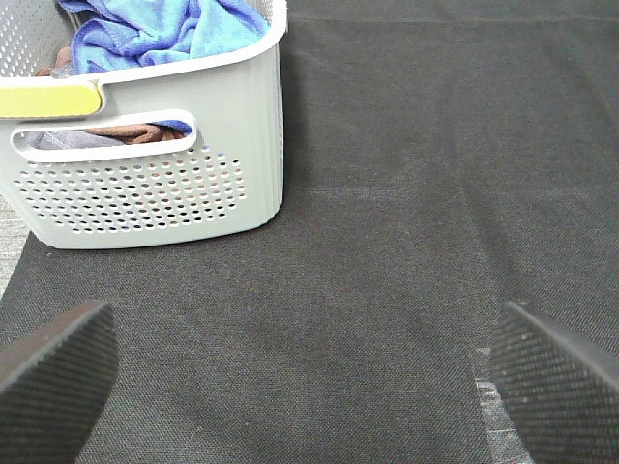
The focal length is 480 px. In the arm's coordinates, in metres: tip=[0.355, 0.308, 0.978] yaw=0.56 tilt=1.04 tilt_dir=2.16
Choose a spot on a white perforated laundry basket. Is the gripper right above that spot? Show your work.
White perforated laundry basket: at (165, 185)
Where the gripper would land: below the image
Error right in the image ≈ -0.115 m
Error up in the image ≈ 0.199 m
Image right, in the arm's axes = (cos(yaw), sin(yaw)) = (cos(0.56), sin(0.56)) = (0.847, 0.531)
Image up, in the arm's axes = (-sin(yaw), cos(yaw)) = (-0.531, 0.847)
Move = error right * image right + error up * image up = -0.115 * (0.847, 0.531) + 0.199 * (-0.531, 0.847) = (-0.203, 0.107) m
Target = tip + move = (0.355, 0.308) + (-0.203, 0.107) = (0.152, 0.415) m
Length of the move = sqrt((-0.203)^2 + 0.107^2) = 0.229 m
Lined up (within 0.02 m)? 0.229 >= 0.02, so no
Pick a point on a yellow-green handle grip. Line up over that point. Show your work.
Yellow-green handle grip: at (48, 100)
Where the gripper would land: below the image
Error right in the image ≈ -0.157 m
Error up in the image ≈ 0.182 m
Image right, in the arm's axes = (cos(yaw), sin(yaw)) = (cos(0.56), sin(0.56)) = (0.847, 0.531)
Image up, in the arm's axes = (-sin(yaw), cos(yaw)) = (-0.531, 0.847)
Move = error right * image right + error up * image up = -0.157 * (0.847, 0.531) + 0.182 * (-0.531, 0.847) = (-0.230, 0.071) m
Target = tip + move = (0.355, 0.308) + (-0.230, 0.071) = (0.125, 0.379) m
Length of the move = sqrt((-0.230)^2 + 0.071^2) = 0.241 m
Lined up before the move (within 0.02 m)? 0.241 >= 0.02, so no
